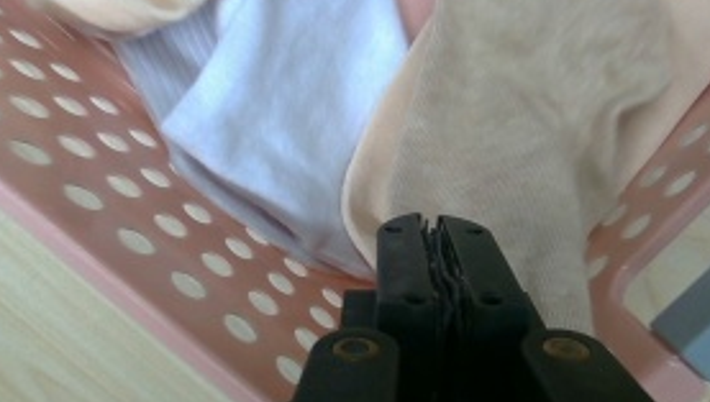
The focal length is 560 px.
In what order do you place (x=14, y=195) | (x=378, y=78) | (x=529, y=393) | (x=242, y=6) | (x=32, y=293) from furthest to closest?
(x=32, y=293) > (x=378, y=78) > (x=242, y=6) > (x=14, y=195) > (x=529, y=393)

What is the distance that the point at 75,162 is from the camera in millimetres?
134

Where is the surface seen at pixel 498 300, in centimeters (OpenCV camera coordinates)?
(2.1, 1.4, 7.8)

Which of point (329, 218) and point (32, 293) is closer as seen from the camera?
point (329, 218)

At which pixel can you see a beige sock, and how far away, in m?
(531, 113), 0.158 m

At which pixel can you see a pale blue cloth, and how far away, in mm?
(275, 101), 154 mm

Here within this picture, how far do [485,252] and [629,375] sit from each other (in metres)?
0.03

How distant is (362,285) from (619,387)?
4.83 inches

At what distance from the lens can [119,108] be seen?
175 millimetres

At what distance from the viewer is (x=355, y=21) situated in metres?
0.17

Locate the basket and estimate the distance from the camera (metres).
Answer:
[96,216], 0.123 metres

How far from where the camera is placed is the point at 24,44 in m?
0.17

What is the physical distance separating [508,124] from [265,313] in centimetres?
8.3

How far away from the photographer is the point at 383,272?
0.288 ft

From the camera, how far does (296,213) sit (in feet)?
0.52

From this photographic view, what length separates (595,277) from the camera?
0.13 meters

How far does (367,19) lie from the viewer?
16.8cm

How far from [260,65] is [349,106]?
0.03m

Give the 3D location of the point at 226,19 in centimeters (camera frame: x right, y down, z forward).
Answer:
(-3.3, -4.8, 15.0)

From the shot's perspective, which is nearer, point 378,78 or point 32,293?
point 378,78
